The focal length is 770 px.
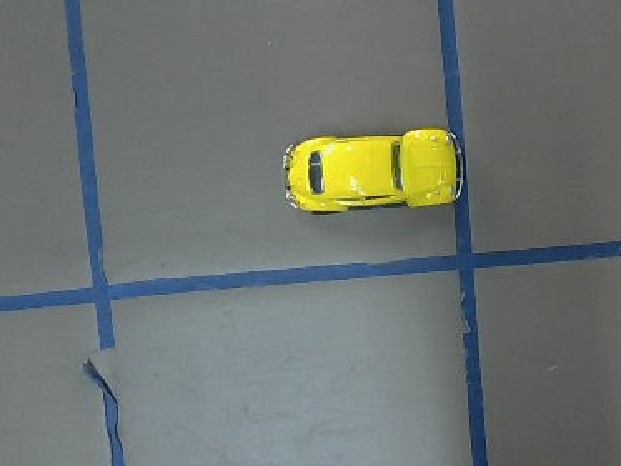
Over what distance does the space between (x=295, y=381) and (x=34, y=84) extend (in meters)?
0.259

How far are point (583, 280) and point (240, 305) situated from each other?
22.5cm

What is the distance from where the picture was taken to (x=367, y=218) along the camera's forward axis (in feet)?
1.644

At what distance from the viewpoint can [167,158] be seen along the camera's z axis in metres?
0.517

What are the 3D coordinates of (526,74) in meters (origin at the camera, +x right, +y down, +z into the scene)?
(0.138, -0.102, 0.488)

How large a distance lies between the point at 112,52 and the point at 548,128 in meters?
0.287

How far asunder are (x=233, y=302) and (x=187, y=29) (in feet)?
0.588

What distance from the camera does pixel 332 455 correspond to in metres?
0.505

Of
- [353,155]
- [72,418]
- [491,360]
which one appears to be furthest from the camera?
[72,418]

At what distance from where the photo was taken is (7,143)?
530 millimetres

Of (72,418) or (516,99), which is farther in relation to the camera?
(72,418)

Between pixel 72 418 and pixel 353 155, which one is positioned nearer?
pixel 353 155

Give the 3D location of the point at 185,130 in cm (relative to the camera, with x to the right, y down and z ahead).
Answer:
(-8.0, -6.6, 51.5)

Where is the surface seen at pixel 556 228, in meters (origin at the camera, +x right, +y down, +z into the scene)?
(0.159, -0.003, 0.486)

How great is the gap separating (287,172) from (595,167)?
0.645ft

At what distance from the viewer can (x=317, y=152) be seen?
467 millimetres

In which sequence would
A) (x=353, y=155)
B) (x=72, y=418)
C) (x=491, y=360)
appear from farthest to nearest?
(x=72, y=418)
(x=491, y=360)
(x=353, y=155)

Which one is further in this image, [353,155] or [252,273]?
[252,273]

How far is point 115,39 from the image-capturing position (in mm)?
520

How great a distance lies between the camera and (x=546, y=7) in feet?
1.597

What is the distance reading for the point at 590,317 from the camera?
48.4 cm

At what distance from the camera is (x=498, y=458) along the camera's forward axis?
491mm

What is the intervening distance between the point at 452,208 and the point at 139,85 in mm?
219
